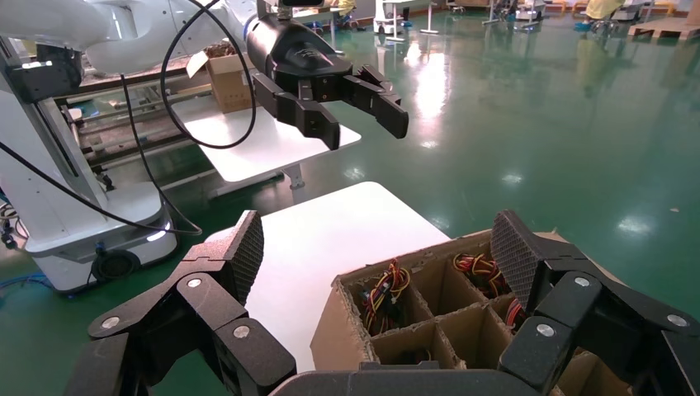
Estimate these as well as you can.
What's the range from the camera to pixel [127, 282]? [metres] Round it. roughly 1.7 metres
Do you think pixel [447, 92] or pixel [496, 276] is closer to the camera? pixel [496, 276]
camera to pixel [571, 214] distance pls
[metres] Round it. roughly 1.9 metres
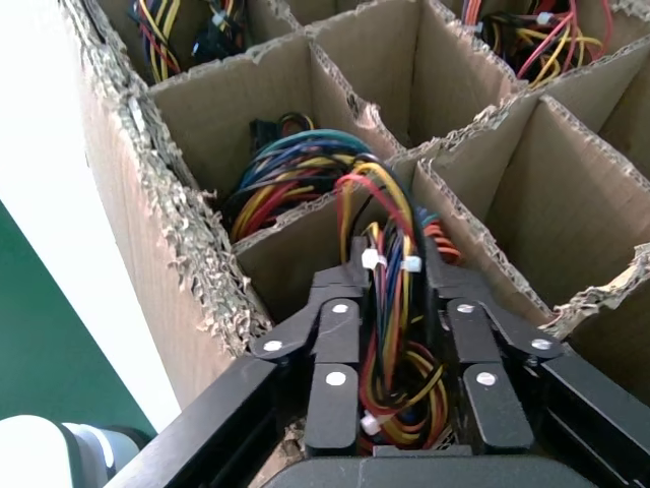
What's the range from the camera to pixel [98, 231]? [metres] Round it. roughly 0.5 metres
Do you think pixel [204, 287] or pixel [291, 39] is closer to the camera? pixel [204, 287]
camera to pixel [279, 245] distance pls
[metres] Round it. roughly 0.2 metres
